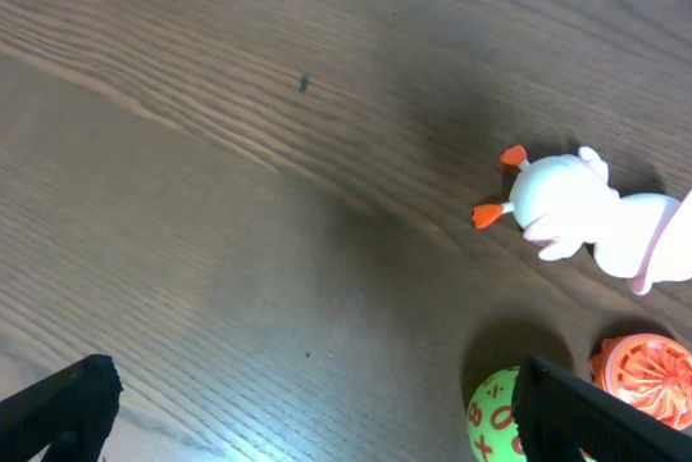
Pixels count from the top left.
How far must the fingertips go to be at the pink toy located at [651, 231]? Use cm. 23.4cm
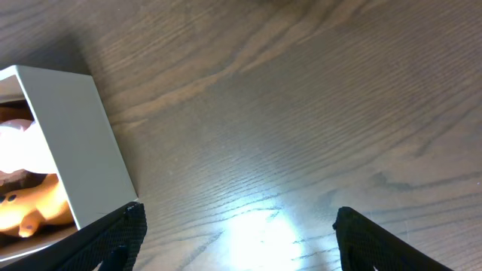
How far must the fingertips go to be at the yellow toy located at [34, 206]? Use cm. 32.1cm
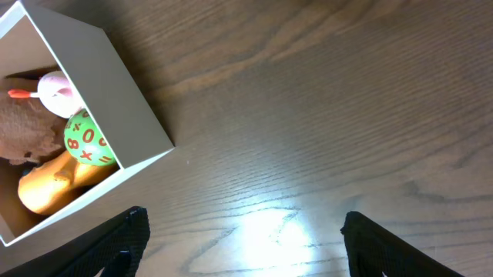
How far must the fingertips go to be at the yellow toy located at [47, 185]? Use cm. 30.6cm
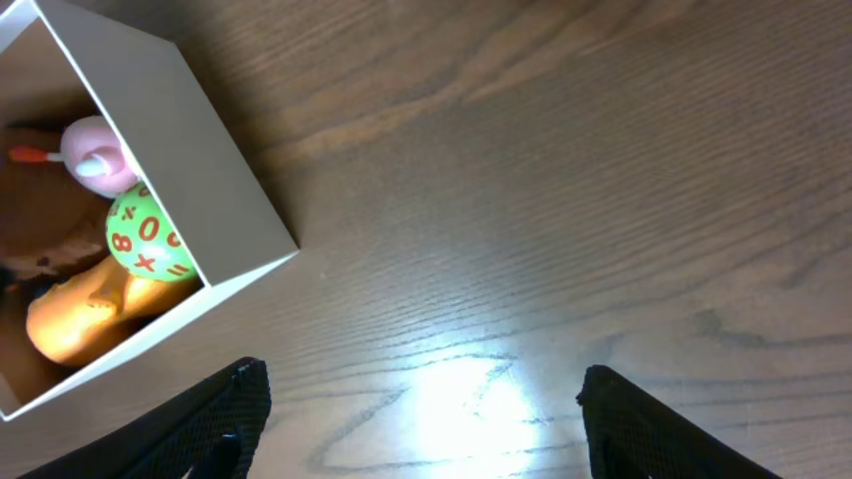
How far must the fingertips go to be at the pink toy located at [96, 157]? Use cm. 30.0cm
